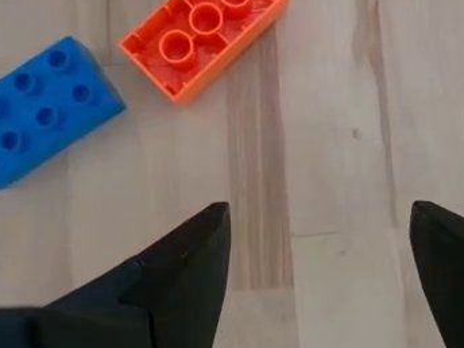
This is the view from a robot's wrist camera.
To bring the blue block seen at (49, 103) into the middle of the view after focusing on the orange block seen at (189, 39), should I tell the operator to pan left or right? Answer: left
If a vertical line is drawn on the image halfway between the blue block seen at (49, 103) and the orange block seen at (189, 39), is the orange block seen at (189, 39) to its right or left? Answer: right
